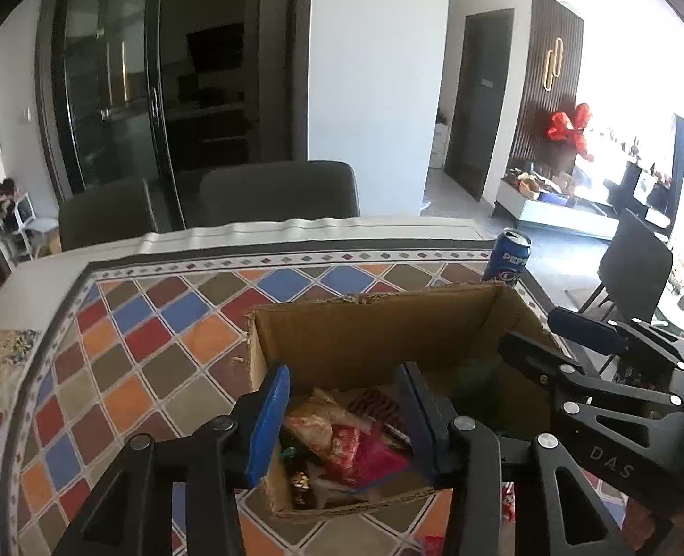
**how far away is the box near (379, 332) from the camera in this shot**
24.3 cm

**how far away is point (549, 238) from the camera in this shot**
218.3 cm

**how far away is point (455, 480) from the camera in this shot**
5.9 cm

